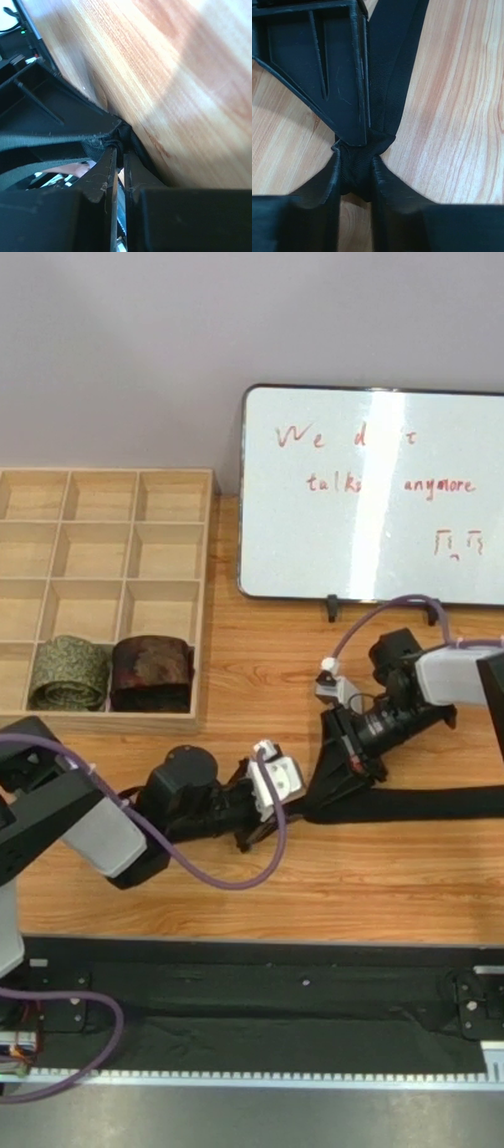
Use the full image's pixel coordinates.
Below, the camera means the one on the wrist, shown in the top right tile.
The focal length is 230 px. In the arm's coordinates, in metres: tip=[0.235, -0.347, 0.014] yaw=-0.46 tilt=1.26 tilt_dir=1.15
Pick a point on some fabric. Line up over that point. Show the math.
Fabric: at (394, 63)
Going straight down, the gripper lands at: (356, 157)
Gap right in the picture ≈ 0.028 m
Gap up in the picture ≈ 0.073 m
Picture right, in the arm's axes = (cos(yaw), sin(yaw)) = (cos(-0.46), sin(-0.46)) = (0.896, -0.444)
Picture up, in the arm's axes = (-sin(yaw), cos(yaw)) = (0.444, 0.896)
Move = gap right · picture right + gap up · picture up = 0.028 · (0.896, -0.444) + 0.073 · (0.444, 0.896) = (0.057, 0.053) m
New position = tip + move = (0.235, -0.347) + (0.057, 0.053) = (0.292, -0.294) m
Length of the move = √(0.057² + 0.053²) = 0.078 m
Lined up to begin with (within 0.02 m)? 0.078 ≥ 0.02, so no
